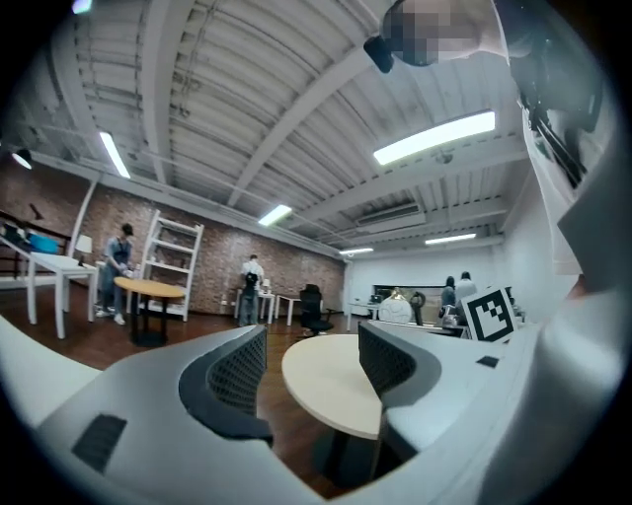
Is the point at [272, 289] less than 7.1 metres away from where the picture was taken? yes
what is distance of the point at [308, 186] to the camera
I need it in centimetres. 289 centimetres
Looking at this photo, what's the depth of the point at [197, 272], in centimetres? 310 centimetres
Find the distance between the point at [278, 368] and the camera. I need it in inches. 65 inches
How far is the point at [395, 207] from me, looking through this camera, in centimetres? 288 centimetres
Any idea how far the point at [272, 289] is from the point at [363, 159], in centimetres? 410 centimetres
